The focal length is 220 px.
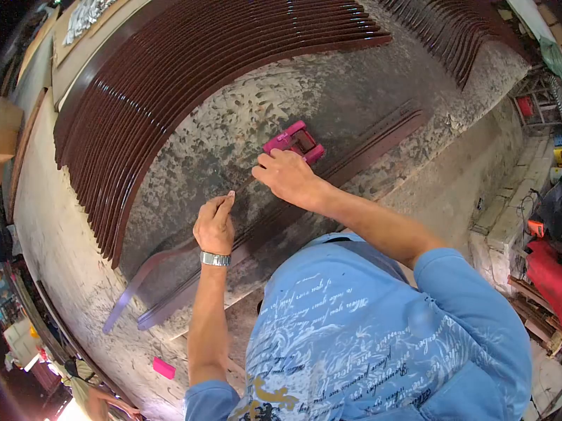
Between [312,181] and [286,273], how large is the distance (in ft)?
0.543

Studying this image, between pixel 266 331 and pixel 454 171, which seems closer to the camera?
pixel 266 331

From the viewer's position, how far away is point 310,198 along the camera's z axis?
1.207 ft

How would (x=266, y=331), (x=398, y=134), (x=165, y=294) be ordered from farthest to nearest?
(x=165, y=294) → (x=398, y=134) → (x=266, y=331)

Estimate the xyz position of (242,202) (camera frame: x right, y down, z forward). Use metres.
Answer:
(-0.097, -0.021, 0.535)

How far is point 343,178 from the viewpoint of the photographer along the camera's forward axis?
52.0 cm

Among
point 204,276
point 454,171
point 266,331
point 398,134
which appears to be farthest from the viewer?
point 454,171

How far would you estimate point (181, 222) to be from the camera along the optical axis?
0.548 m

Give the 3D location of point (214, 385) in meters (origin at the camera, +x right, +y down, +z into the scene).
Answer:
(-0.111, 0.278, 0.248)

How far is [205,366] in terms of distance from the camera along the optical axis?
0.295 meters

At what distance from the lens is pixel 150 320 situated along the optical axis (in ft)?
1.956

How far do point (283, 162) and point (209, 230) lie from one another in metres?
0.182

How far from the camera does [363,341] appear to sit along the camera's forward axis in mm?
176

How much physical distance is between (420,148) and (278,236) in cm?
46.0

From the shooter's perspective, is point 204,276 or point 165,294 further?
point 165,294

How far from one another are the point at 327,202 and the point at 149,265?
22.28 inches

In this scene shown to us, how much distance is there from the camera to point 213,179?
0.531 metres

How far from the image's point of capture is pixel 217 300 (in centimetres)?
37.8

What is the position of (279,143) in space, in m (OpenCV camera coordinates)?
(-0.003, -0.151, 0.472)

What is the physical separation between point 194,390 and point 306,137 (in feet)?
1.797

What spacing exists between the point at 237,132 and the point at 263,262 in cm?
33.8

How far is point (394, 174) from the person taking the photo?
1.659ft

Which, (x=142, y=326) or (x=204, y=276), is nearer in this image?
(x=204, y=276)
